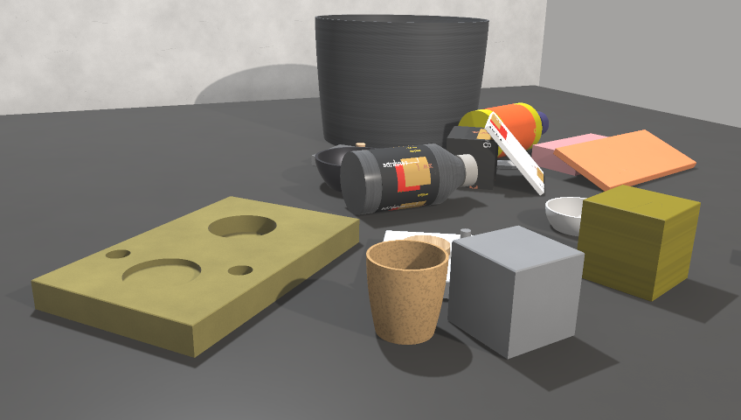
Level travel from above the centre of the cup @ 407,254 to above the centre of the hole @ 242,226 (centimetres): 16.7cm
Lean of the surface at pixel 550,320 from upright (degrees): 0°
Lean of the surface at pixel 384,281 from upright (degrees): 3°
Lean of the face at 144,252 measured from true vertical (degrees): 90°
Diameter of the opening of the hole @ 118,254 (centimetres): 1.6cm
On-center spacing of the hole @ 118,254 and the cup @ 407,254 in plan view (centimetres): 19.7cm
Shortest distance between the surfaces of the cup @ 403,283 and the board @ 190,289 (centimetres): 6.6cm
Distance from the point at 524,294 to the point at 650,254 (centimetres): 12.2cm
